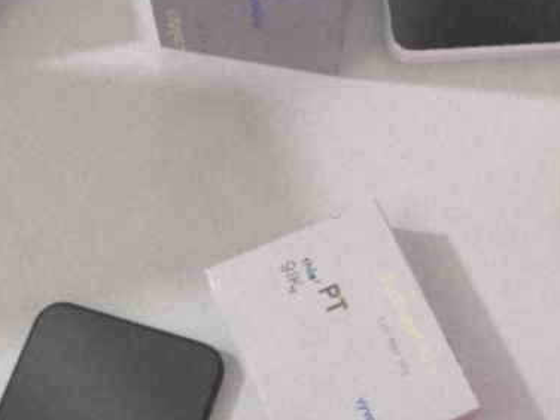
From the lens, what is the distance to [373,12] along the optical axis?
45.7 centimetres

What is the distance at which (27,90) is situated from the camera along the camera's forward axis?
44.6 cm

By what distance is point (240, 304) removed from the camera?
382 millimetres

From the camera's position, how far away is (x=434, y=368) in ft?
1.221

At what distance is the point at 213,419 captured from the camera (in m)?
0.395

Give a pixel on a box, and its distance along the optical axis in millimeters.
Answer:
(340, 340), 377 millimeters

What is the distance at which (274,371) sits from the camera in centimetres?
37.3

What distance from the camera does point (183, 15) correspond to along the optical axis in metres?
0.425
